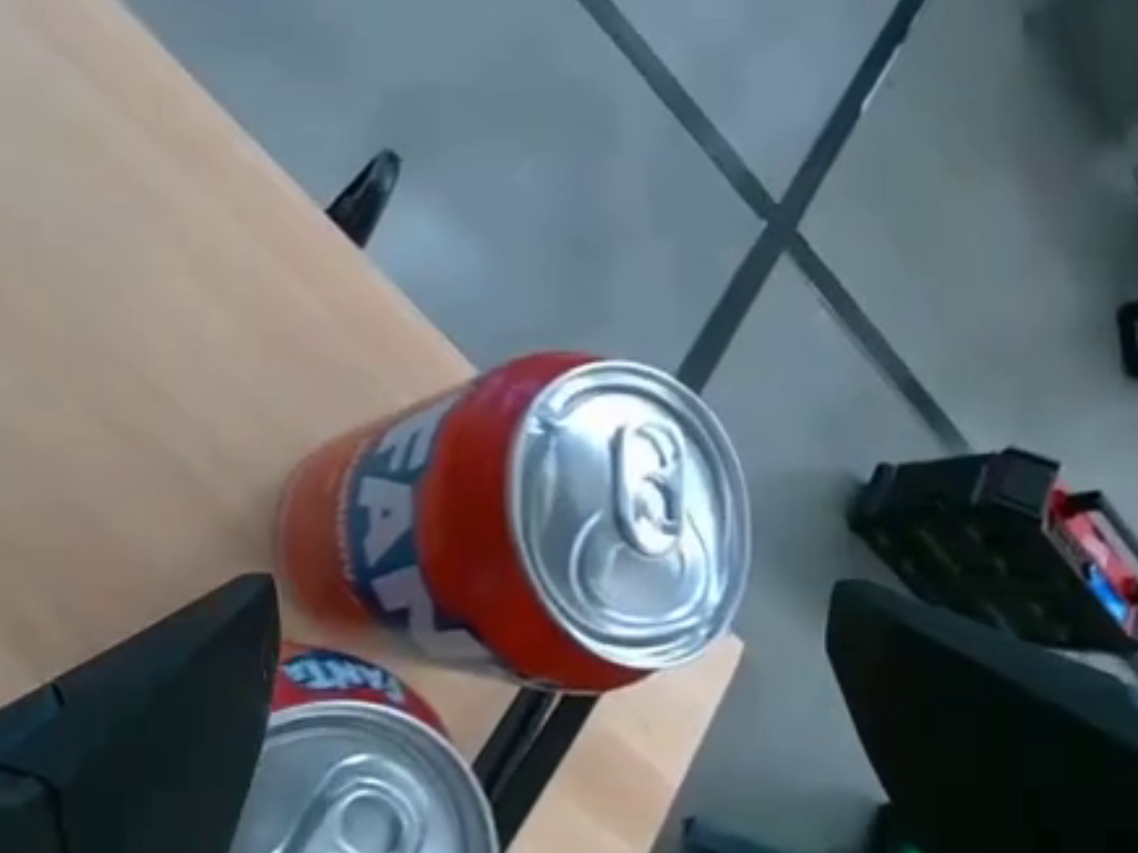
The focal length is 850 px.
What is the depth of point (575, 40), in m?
1.65
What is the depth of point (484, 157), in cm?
150.1
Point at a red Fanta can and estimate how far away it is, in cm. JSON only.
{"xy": [518, 520], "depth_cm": 13.6}
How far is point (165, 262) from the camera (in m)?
0.23
